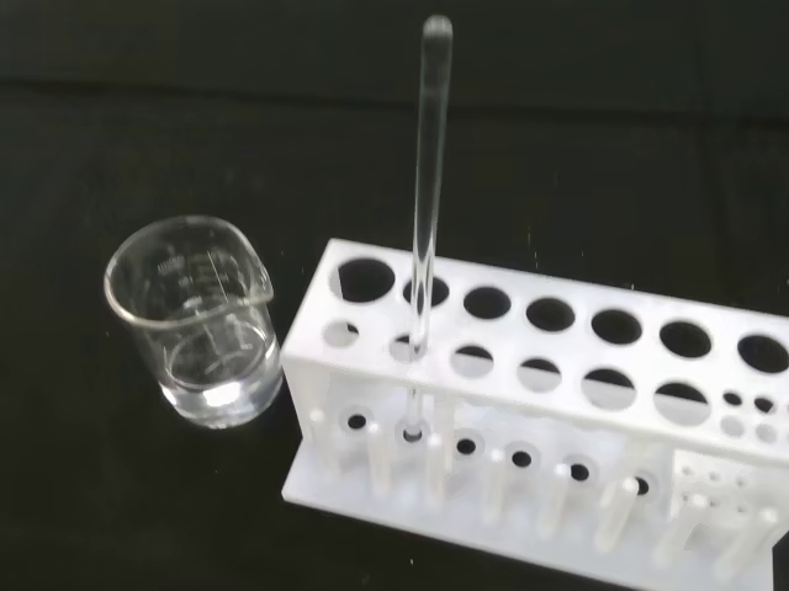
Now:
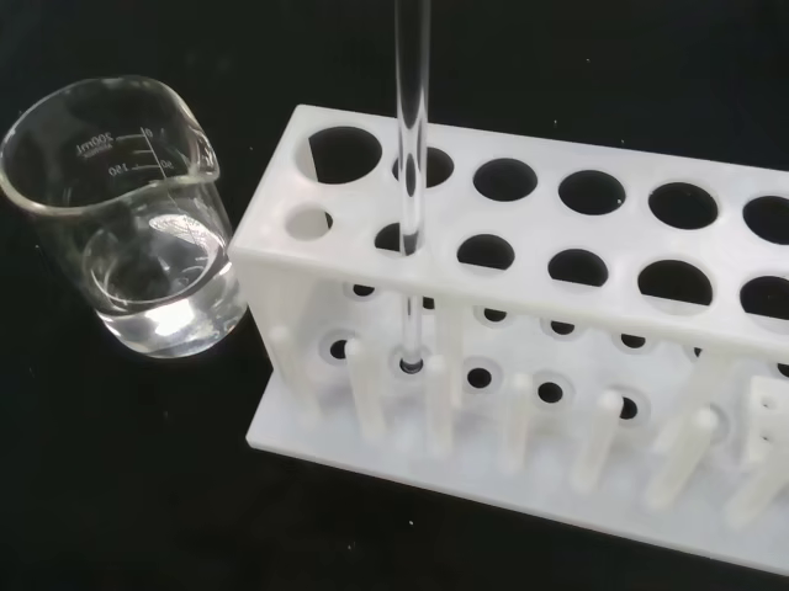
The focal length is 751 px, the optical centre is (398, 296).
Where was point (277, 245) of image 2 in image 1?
[317, 352]
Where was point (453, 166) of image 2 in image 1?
[448, 291]
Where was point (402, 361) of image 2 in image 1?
[405, 432]
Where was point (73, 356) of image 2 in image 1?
[139, 425]
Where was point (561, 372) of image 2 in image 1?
[531, 442]
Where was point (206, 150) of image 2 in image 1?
[262, 276]
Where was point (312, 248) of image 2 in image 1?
[343, 354]
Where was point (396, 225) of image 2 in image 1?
[406, 337]
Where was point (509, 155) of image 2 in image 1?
[491, 284]
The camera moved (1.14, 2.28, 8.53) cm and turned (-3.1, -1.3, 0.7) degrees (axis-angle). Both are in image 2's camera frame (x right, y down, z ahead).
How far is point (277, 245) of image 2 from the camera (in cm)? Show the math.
Match in image 1: (317, 352)
Lens distortion: small
Corrected for the turn = (317, 352) rotated by (3.1, 1.3, -0.7) degrees = (335, 312)
Parallax in y = 312 − 245 = 67 px
Pixels from centre = 312 − 296 = 16 px
Depth = (focal length × move down − pixels from centre × move ahead) / parallax = (751 × 2.28 − 16 × 8.53) / 67 = (1712.28 − 136.48) / 67 = 1575.8 / 67 = 23.5 cm
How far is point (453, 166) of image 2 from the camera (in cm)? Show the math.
Match in image 1: (448, 291)
Lens distortion: small
Corrected for the turn = (448, 291) rotated by (3.1, 1.3, -0.7) degrees = (465, 250)
Parallax in y = 250 − 166 = 84 px
Pixels from centre = 250 − 296 = -46 px
Depth = (focal length × move down − pixels from centre × move ahead) / parallax = (751 × 2.28 − (-46) × 8.53) / 84 = (1712.28 − (-392.38)) / 84 = 2104.66 / 84 = 25.1 cm
